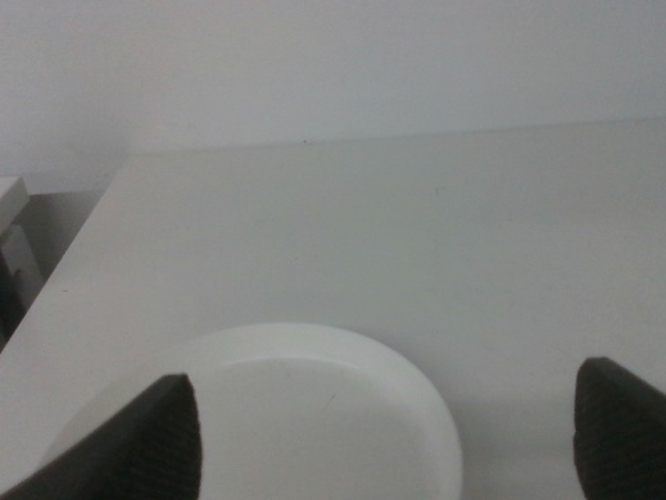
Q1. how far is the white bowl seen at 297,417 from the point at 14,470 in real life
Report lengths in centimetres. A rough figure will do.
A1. about 13 centimetres

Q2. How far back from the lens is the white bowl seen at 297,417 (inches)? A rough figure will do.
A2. about 12 inches

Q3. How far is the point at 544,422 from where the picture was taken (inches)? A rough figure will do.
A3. about 12 inches

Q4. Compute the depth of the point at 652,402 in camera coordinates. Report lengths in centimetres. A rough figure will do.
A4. about 9 centimetres

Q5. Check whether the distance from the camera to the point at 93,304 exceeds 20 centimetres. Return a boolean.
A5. true

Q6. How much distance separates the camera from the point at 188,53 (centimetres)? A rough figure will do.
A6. about 58 centimetres

